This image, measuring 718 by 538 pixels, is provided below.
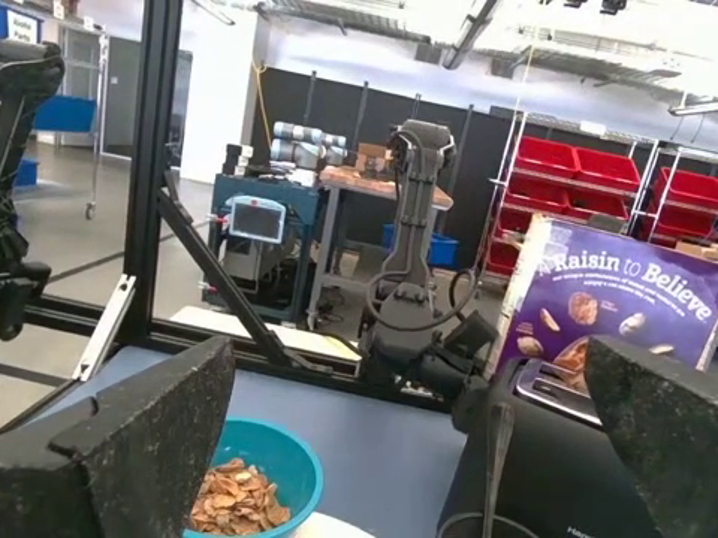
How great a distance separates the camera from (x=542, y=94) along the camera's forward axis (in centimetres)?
457.4

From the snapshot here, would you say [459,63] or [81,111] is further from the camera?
[459,63]

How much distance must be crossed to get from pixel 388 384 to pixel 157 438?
0.64 meters

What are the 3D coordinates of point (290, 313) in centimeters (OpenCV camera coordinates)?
(-39.4, 25.6, 281.6)

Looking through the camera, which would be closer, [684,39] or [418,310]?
[418,310]

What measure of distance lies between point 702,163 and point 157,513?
16.458ft

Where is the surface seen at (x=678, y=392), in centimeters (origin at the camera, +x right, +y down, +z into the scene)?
(5.2, 2.0, 7.8)

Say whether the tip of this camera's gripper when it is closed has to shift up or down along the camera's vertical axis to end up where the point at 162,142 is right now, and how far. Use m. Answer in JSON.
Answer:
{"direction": "up", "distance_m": 0.184}

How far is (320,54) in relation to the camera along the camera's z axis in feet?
15.36

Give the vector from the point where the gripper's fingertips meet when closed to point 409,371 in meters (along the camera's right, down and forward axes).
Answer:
(0.047, 0.099, 0.450)

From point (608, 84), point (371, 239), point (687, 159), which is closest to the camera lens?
point (371, 239)

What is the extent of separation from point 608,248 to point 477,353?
0.19 metres

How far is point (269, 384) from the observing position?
666 millimetres

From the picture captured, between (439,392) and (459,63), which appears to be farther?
(459,63)

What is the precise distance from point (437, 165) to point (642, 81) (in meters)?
4.77

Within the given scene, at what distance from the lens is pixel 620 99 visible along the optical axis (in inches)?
177.44

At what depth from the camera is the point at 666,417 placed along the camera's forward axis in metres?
0.08

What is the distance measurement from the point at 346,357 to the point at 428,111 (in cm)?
386.7

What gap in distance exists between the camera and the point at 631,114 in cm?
450.8

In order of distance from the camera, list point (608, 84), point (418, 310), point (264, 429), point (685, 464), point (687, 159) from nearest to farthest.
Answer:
point (685, 464) → point (264, 429) → point (418, 310) → point (687, 159) → point (608, 84)

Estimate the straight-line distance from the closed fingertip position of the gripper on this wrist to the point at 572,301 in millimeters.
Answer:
428

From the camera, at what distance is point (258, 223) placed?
2.69 metres

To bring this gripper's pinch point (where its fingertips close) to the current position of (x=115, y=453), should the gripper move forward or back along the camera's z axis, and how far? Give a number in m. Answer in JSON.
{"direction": "back", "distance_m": 0.044}

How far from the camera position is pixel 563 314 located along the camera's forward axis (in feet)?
1.61

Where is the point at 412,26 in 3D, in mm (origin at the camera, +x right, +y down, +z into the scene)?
(488, -2238, 4462)

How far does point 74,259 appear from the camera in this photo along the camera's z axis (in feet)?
10.62

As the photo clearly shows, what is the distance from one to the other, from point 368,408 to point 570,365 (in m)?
0.27
